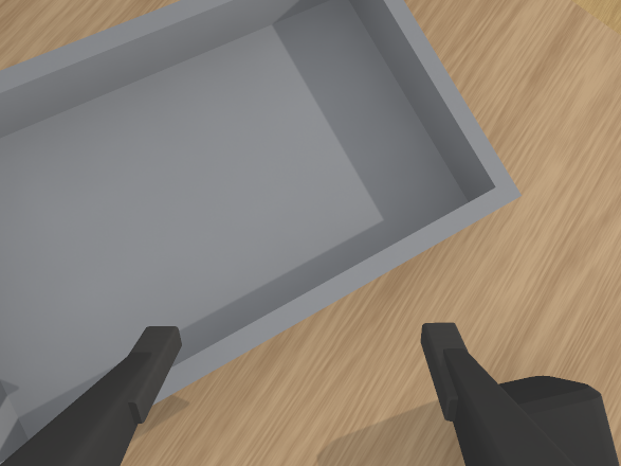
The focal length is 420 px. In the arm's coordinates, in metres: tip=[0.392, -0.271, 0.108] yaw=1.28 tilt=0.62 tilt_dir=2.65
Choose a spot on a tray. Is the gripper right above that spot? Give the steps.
Tray: pixel (161, 200)
Where the gripper would land if lowered straight down: (293, 330)
Gap right in the picture ~ -0.052 m
Gap up in the picture ~ 0.052 m
Picture right, in the arm's axes = (cos(yaw), sin(yaw)) = (cos(1.28), sin(1.28)) = (0.287, 0.958)
Picture up, in the arm's axes = (-sin(yaw), cos(yaw)) = (-0.958, 0.287)
Move = gap right * picture right + gap up * picture up = -0.052 * (0.287, 0.958) + 0.052 * (-0.958, 0.287) = (-0.065, -0.035) m
Target = tip + move = (0.392, -0.271) + (-0.065, -0.035) = (0.327, -0.306) m
Distance to move = sqrt((-0.065)**2 + (-0.035)**2) = 0.074 m
Lined up (within 0.02 m)? 0.074 >= 0.02, so no
